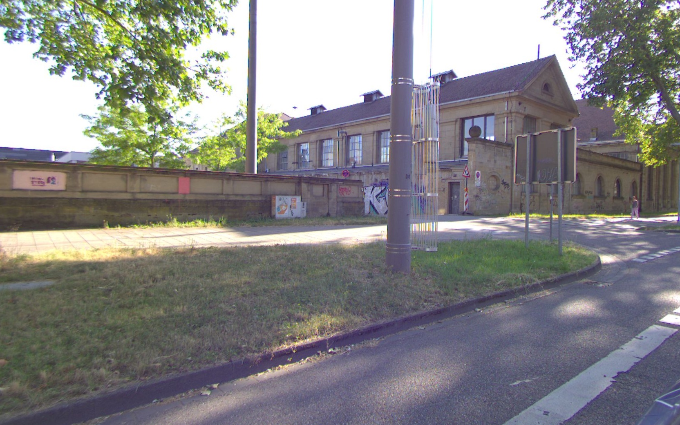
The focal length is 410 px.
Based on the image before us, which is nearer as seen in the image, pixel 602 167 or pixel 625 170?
pixel 602 167

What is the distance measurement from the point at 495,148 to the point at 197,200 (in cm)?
1904

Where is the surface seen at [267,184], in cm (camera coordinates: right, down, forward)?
(-274, -102, 1530)

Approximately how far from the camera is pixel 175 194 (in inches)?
517

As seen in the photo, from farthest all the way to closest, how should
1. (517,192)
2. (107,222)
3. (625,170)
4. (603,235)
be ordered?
(625,170) > (517,192) > (603,235) > (107,222)

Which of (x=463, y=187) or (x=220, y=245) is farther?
(x=463, y=187)

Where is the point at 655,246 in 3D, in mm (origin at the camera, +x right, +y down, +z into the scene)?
(9379, 963, 12034)

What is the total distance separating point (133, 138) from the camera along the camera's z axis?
18.0 metres

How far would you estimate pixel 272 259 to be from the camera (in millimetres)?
7575

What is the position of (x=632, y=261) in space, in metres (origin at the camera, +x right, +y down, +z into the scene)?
(6.89, 1.11, 9.55)

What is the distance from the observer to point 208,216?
544 inches

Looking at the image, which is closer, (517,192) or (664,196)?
(517,192)

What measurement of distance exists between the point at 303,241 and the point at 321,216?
554cm

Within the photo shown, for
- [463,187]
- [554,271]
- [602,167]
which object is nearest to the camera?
[554,271]

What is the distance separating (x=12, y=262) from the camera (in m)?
6.04

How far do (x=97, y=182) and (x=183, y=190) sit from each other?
245 cm

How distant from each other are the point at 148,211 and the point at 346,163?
28850mm

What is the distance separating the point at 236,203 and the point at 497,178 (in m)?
18.2

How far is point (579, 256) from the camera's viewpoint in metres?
9.05

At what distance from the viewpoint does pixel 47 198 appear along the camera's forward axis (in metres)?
11.0

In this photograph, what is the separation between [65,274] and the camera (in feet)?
19.5

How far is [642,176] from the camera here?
146ft

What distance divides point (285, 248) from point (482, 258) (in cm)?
410
